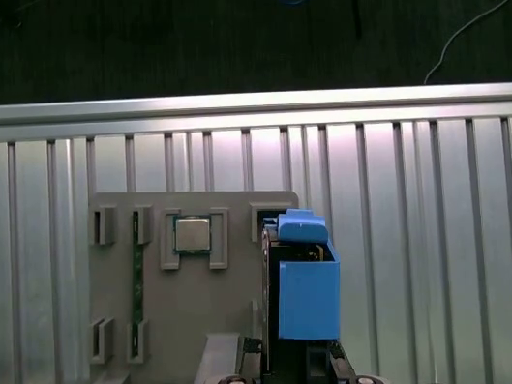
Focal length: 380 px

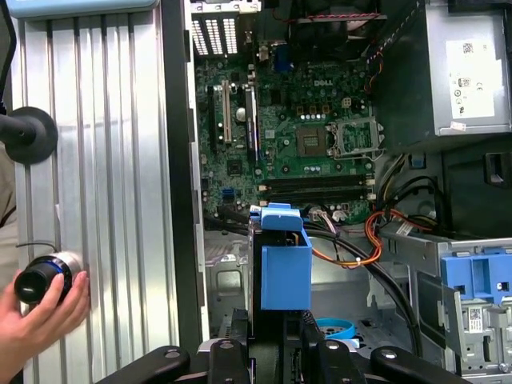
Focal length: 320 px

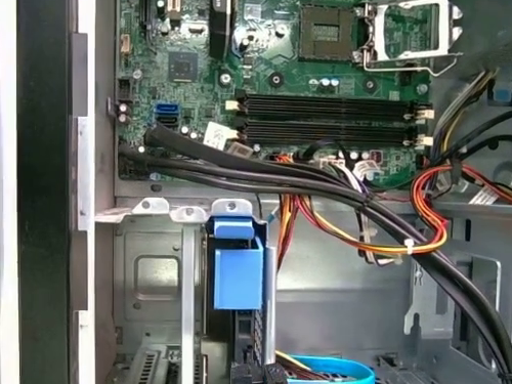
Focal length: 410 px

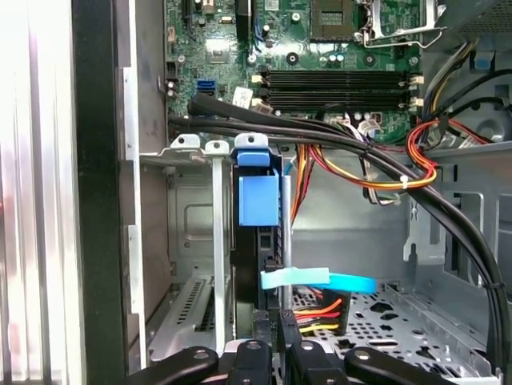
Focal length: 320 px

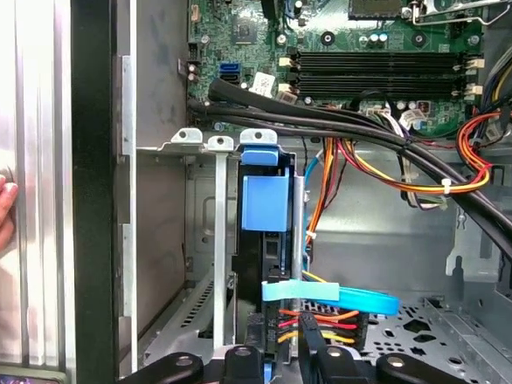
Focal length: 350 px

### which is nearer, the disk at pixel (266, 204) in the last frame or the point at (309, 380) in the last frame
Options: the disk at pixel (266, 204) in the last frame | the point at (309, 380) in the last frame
the point at (309, 380) in the last frame

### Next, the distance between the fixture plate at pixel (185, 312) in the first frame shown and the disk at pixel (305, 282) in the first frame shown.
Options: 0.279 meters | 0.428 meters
0.279 meters

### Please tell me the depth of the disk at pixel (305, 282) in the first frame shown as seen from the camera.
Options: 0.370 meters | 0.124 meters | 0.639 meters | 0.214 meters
0.124 meters

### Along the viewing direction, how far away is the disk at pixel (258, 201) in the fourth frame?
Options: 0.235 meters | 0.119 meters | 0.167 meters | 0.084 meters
0.167 meters

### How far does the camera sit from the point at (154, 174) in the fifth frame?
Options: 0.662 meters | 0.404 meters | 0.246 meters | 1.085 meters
0.246 meters

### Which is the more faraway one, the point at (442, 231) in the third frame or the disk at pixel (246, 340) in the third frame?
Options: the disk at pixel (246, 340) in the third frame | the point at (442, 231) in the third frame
the point at (442, 231) in the third frame

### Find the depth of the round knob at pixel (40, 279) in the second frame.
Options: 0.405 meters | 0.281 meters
0.405 meters

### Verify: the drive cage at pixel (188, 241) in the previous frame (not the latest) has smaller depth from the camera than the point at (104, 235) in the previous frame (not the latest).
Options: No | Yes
No

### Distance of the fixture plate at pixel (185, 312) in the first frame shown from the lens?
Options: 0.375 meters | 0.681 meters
0.375 meters

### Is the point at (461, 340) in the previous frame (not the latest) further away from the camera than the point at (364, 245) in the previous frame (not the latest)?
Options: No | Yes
No

